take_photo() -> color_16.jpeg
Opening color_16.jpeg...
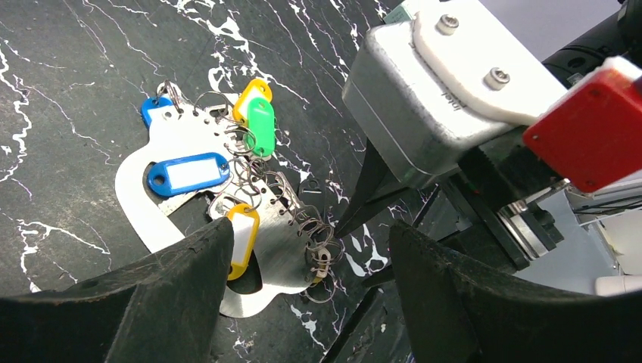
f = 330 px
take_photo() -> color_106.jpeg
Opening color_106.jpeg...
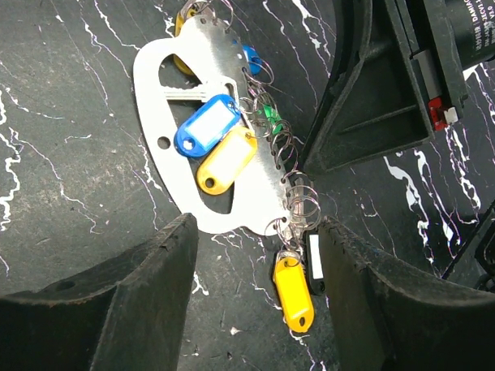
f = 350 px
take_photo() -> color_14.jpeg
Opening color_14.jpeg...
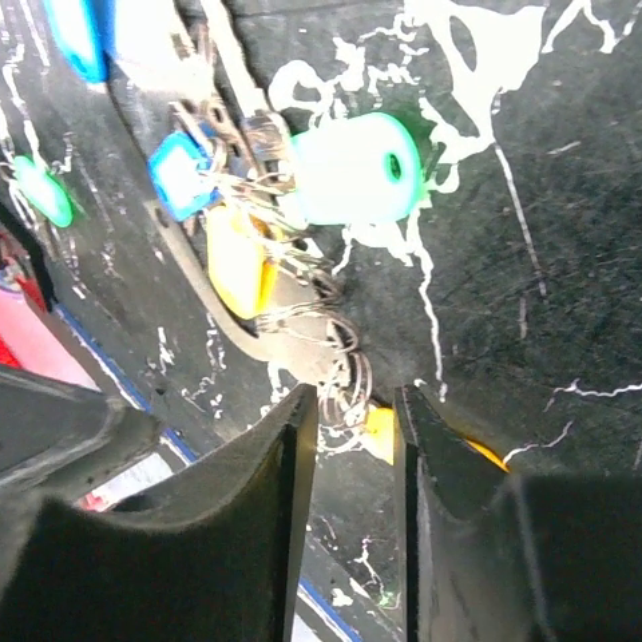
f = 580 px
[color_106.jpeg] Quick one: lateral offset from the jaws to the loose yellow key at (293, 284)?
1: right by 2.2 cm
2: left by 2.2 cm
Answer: 1
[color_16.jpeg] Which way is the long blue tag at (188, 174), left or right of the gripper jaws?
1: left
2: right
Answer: 1
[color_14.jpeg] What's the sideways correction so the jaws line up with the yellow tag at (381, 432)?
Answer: Right by 0.8 cm
